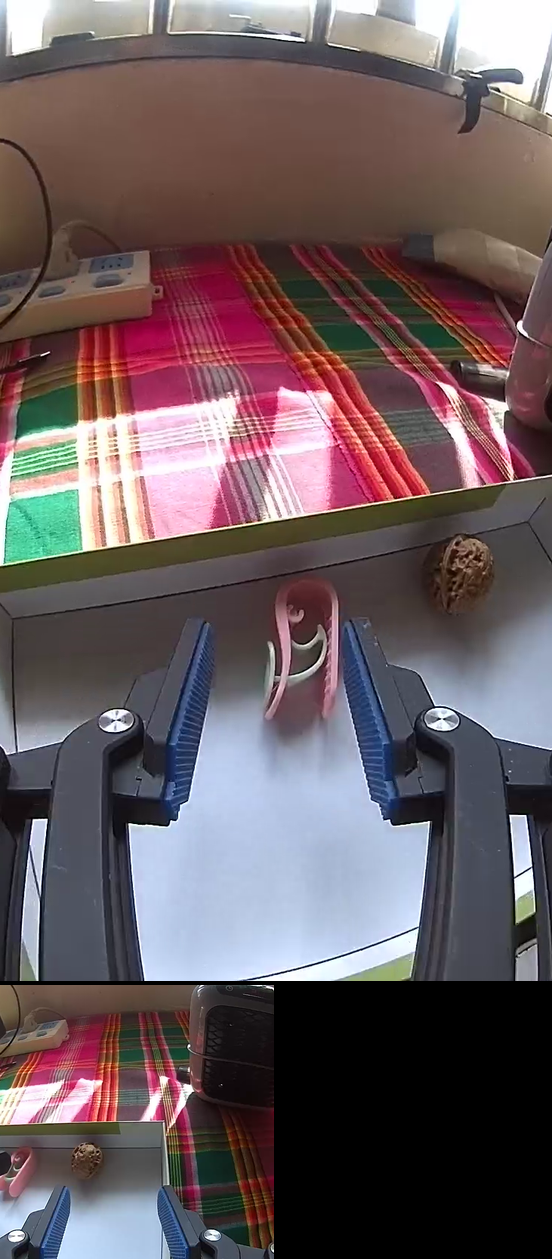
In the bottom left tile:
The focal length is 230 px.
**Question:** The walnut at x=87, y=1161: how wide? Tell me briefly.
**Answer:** About 2.6 centimeters, judging by the image.

